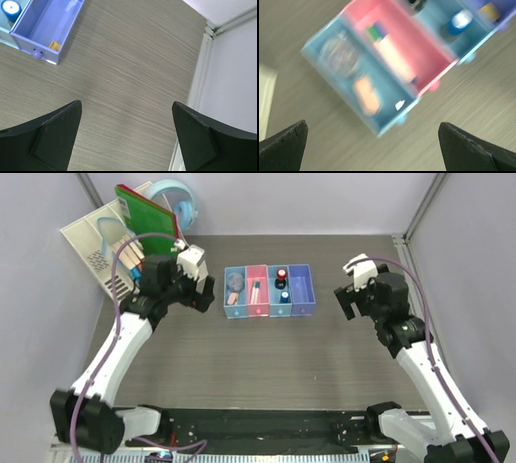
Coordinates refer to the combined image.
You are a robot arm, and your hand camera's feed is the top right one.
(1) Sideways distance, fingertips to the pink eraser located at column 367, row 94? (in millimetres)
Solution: 15 millimetres to the left
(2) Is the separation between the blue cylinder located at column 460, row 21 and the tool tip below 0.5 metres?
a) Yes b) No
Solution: a)
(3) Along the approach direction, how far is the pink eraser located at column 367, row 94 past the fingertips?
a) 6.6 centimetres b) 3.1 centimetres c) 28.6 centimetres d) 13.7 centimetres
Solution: d)
